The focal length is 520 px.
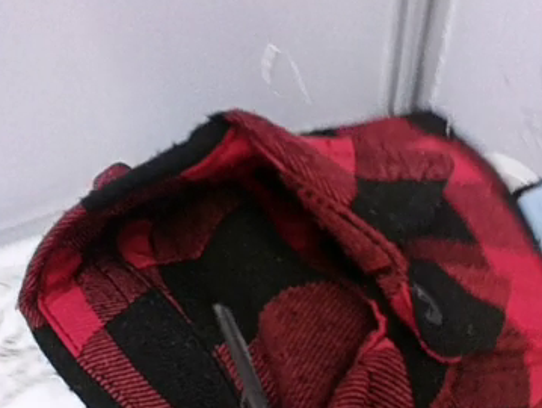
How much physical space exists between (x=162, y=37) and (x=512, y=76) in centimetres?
22.7

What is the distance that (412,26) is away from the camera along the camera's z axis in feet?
1.189

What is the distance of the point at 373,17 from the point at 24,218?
0.326 m

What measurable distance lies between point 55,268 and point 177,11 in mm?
234

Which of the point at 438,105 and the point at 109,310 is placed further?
the point at 438,105

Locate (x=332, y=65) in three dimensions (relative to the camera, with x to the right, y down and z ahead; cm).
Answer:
(4.7, -10.7, 39.1)

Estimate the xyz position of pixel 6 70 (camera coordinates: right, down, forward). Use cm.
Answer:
(-17.5, -9.1, 31.0)

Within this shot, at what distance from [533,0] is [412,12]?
109 millimetres

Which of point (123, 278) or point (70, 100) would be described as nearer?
point (123, 278)

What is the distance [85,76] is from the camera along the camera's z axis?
1.101ft

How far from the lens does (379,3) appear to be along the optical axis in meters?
0.354

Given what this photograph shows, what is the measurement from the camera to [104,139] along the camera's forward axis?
1.259 feet

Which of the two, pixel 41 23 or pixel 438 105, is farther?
pixel 438 105

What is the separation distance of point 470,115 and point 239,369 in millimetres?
311

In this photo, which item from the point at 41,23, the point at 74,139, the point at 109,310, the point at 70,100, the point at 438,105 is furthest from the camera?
the point at 438,105

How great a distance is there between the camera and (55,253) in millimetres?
133

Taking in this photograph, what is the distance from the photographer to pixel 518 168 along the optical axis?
0.905 feet

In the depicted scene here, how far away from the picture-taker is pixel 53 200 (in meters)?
0.415

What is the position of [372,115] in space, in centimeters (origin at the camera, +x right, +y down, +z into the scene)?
(8.7, -7.7, 44.2)

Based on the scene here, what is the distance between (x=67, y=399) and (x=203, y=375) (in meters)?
0.259

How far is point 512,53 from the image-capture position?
292mm

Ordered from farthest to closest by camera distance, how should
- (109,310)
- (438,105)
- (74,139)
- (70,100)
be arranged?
1. (438,105)
2. (74,139)
3. (70,100)
4. (109,310)

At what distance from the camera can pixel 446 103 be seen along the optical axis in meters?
0.392
